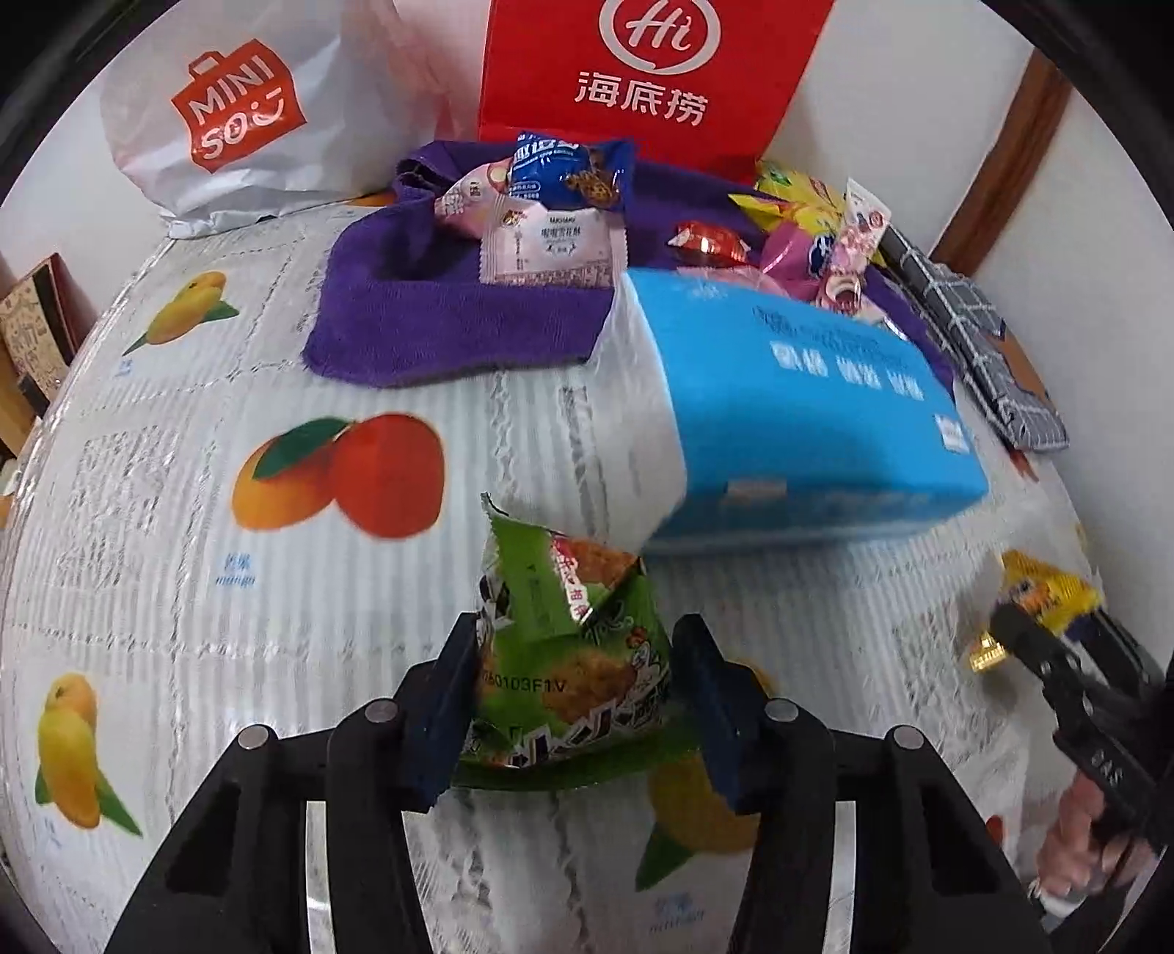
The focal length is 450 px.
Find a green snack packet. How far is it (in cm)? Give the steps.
Position in the image: (572, 641)
Edges: (478, 641), (668, 659)
Span in pixels = √((668 - 478)² + (659 - 641)²) = 191 px
True span ≈ 4.0 cm
Distance = focal length × true span / span in pixels = 450 × 4.0 / 191 = 9.4 cm
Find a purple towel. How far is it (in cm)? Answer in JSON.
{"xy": [405, 312], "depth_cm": 14.3}
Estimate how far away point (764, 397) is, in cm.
11.2
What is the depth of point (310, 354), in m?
0.160
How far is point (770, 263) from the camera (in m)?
0.228
